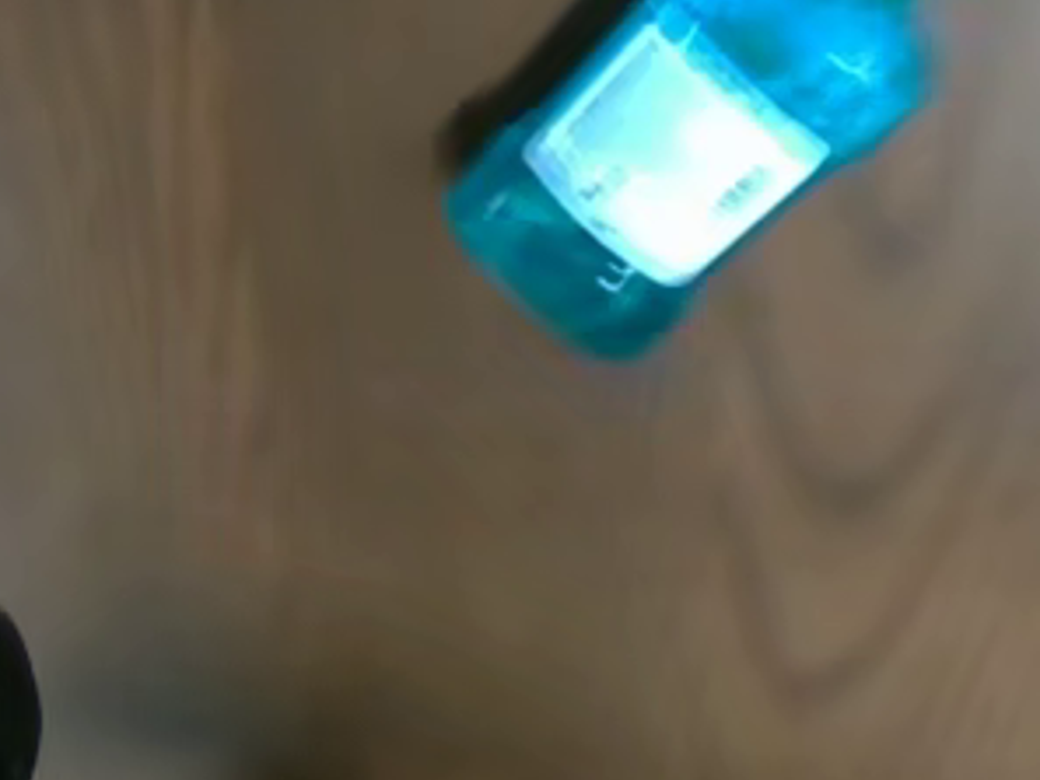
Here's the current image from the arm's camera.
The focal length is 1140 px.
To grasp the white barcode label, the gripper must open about 2.3 in.
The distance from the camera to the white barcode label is 12.1 in.
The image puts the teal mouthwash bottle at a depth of 11.6 in.
